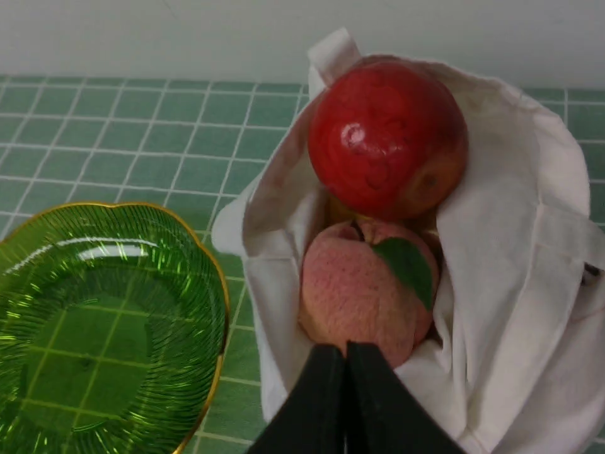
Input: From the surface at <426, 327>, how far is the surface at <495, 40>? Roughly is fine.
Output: It's about 31 centimetres.
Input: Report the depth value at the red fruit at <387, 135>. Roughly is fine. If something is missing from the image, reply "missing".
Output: Estimated at 27 centimetres.
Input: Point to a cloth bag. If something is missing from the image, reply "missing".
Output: <513, 265>
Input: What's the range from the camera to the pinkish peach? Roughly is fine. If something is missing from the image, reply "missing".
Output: I'd estimate 28 centimetres.
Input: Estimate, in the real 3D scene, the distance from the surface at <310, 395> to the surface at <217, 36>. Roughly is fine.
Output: It comes to 52 centimetres.
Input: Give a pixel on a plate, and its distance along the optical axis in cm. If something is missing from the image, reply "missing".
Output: <79, 315>, 47 centimetres
